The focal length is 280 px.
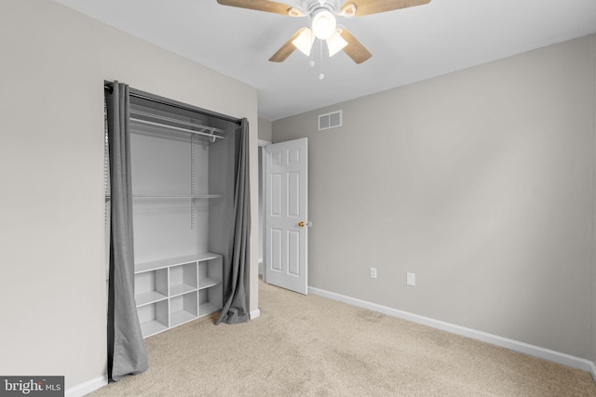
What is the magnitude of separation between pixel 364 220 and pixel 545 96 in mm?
1914

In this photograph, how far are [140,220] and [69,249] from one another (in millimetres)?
966

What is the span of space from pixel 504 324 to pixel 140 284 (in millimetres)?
3343

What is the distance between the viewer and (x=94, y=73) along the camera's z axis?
1.90 m

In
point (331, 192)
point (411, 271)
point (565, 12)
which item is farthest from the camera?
point (331, 192)

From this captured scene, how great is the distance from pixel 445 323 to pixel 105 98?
348cm

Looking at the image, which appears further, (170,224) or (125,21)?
(170,224)

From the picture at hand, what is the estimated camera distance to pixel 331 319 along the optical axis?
2959 millimetres

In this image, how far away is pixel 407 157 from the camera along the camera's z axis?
2.96m

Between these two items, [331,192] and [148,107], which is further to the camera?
[331,192]

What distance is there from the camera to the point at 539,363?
217 centimetres

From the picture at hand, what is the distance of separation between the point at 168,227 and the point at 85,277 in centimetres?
113

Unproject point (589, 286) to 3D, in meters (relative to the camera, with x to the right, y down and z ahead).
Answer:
(2.16, 0.66, 2.08)

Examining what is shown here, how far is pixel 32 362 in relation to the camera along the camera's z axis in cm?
164

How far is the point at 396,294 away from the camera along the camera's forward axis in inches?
120

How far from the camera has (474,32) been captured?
204cm

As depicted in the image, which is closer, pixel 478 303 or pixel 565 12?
pixel 565 12

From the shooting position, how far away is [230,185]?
3086 millimetres

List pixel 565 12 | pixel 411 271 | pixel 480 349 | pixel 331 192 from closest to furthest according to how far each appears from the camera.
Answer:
1. pixel 565 12
2. pixel 480 349
3. pixel 411 271
4. pixel 331 192

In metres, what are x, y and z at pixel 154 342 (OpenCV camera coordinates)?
(-1.25, 1.25, 2.43)

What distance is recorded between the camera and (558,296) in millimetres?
2188

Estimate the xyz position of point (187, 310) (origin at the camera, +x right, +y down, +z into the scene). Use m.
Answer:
(-1.20, 1.22, 3.06)

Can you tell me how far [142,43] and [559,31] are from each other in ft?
10.1
